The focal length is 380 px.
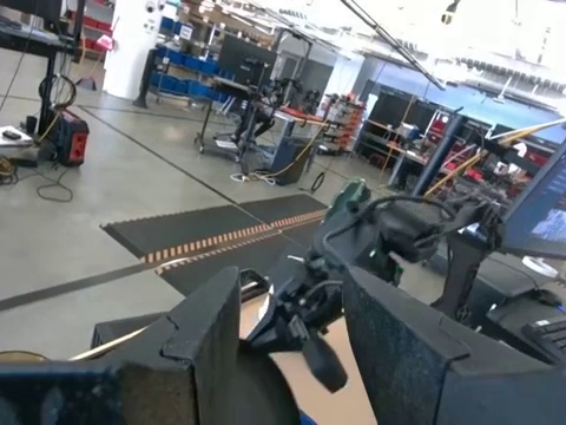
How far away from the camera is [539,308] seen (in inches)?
53.51

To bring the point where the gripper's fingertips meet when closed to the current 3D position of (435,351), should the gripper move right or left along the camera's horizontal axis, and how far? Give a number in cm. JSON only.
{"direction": "right", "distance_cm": 2.1}

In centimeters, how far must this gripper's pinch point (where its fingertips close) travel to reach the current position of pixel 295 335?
36.5

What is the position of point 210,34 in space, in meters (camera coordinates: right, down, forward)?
(-1.228, -2.983, 6.360)

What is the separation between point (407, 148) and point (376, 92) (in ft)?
3.447

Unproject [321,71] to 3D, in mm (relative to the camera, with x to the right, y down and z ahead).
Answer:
(624, -2341, 6416)

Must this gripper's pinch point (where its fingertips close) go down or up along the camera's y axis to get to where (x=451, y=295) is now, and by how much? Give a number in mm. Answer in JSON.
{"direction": "down", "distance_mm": 140}

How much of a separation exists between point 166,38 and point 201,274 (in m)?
5.014

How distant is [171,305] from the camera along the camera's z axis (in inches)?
86.41

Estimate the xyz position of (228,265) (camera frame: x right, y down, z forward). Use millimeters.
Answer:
(-415, 393, 2839)

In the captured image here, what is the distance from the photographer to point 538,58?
17.589ft

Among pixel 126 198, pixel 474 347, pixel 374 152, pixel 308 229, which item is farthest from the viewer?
pixel 374 152

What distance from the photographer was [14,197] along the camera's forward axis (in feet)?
8.557

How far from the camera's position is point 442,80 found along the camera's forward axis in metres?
6.088

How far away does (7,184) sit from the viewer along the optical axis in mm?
2740

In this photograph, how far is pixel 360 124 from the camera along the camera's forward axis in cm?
663.7

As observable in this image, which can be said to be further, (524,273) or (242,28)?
(242,28)

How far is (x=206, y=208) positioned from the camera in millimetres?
3674

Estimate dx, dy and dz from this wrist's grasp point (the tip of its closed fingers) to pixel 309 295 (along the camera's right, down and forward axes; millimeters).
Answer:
(27, 76, 333)

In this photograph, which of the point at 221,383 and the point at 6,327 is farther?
the point at 6,327

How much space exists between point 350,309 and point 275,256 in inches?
124.83

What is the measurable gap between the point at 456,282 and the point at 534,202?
57.3cm

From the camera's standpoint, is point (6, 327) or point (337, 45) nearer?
point (6, 327)

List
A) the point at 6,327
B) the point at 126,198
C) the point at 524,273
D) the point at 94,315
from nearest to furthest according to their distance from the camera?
the point at 524,273, the point at 6,327, the point at 94,315, the point at 126,198

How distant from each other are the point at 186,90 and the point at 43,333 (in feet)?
18.267

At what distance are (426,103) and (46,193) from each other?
556.3 cm

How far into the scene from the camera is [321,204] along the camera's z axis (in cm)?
501.1
